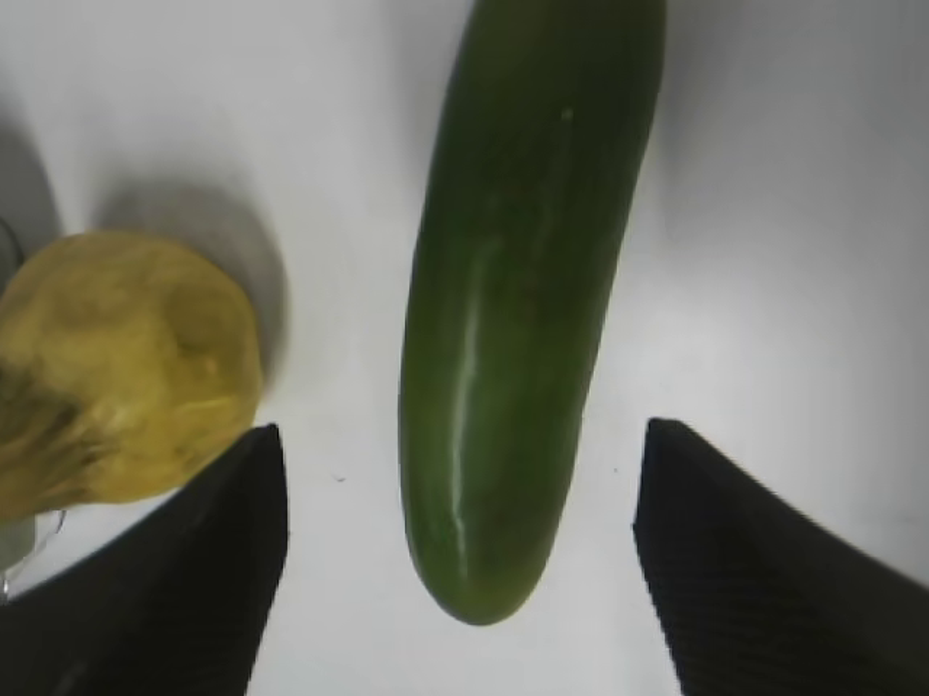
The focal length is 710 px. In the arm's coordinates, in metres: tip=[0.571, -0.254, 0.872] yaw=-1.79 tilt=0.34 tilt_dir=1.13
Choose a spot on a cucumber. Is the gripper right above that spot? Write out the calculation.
Cucumber: at (523, 292)
Going straight down, the gripper lands at: (515, 377)
Offset right in the image ≈ 0.001 m
Offset up in the image ≈ 0.020 m
Image right, in the arm's axes = (cos(yaw), sin(yaw)) = (cos(-1.79), sin(-1.79)) = (-0.217, -0.976)
Image up, in the arm's axes = (-sin(yaw), cos(yaw)) = (0.976, -0.217)
Move = offset right × image right + offset up × image up = 0.001 × (-0.217, -0.976) + 0.020 × (0.976, -0.217) = (0.019, -0.005) m
Target = tip + move = (0.571, -0.254) + (0.019, -0.005) = (0.590, -0.259) m
Distance to move = √(0.019² + (-0.005)²) = 0.01965 m
Lined up (within 0.02 m)? 0.01965 < 0.02, so yes
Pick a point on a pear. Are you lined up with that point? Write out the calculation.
Pear: at (116, 371)
Going straight down, the gripper lands at: (515, 377)
Offset right in the image ≈ -0.093 m
Offset up in the image ≈ -0.003 m
Image right, in the arm's axes = (cos(yaw), sin(yaw)) = (cos(-1.79), sin(-1.79)) = (-0.217, -0.976)
Image up, in the arm's axes = (-sin(yaw), cos(yaw)) = (0.976, -0.217)
Move = offset right × image right + offset up × image up = -0.093 × (-0.217, -0.976) + (-0.003) × (0.976, -0.217) = (0.017, 0.091) m
Target = tip + move = (0.571, -0.254) + (0.017, 0.091) = (0.588, -0.163) m
Distance to move = √(0.017² + 0.091²) = 0.093 m
Lined up (within 0.02 m)? 0.093 ≥ 0.02, so no
